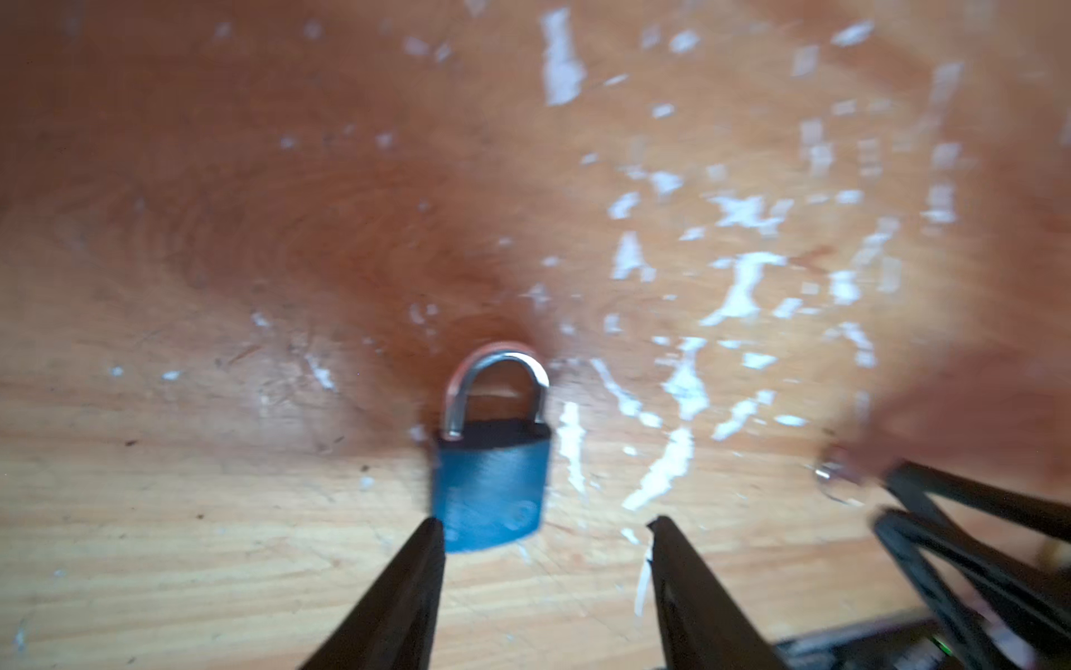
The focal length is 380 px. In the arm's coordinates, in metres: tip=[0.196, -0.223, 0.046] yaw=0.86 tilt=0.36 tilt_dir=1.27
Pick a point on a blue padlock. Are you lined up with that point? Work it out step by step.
Blue padlock: pixel (492, 493)
Spot straight below the gripper: (517, 477)
Offset right in the image: about -0.008 m
Offset up in the image: about -0.003 m
Image right, in the arm's axes = (cos(yaw), sin(yaw)) = (cos(0.86), sin(0.86)) = (0.652, 0.758)
Image up, in the arm's axes = (-sin(yaw), cos(yaw)) = (-0.758, 0.652)
Move = offset right * image right + offset up * image up = -0.008 * (0.652, 0.758) + (-0.003) * (-0.758, 0.652) = (-0.003, -0.008) m
Target = tip + move = (0.196, -0.223) + (-0.003, -0.008) = (0.193, -0.231) m
Length of the move = sqrt((-0.003)^2 + (-0.008)^2) = 0.009 m
Lined up (within 0.02 m)? 0.009 < 0.02, so yes
